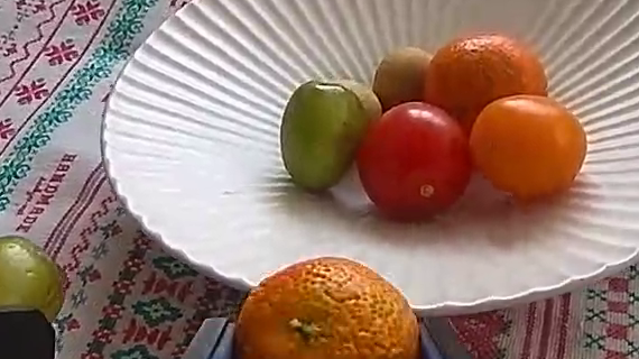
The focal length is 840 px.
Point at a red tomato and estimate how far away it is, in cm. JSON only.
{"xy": [416, 150], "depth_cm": 25.4}
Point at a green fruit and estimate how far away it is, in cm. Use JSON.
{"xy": [5, 273], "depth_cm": 18.0}
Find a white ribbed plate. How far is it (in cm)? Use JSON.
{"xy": [192, 150], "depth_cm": 27.6}
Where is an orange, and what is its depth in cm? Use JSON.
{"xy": [329, 338], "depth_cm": 12.7}
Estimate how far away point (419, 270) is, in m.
0.223
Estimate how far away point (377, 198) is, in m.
0.262
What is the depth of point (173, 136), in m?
0.279
